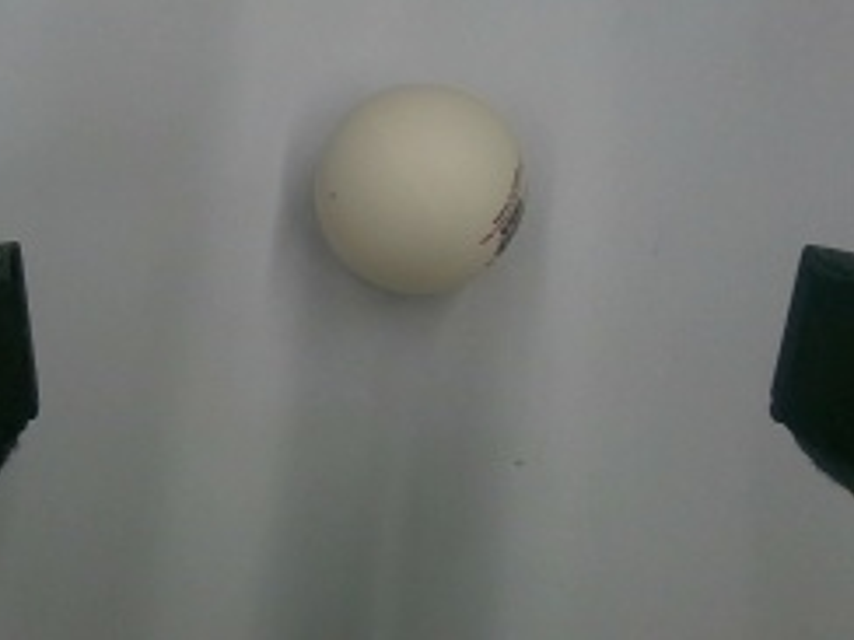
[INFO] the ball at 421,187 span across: 3.9 cm
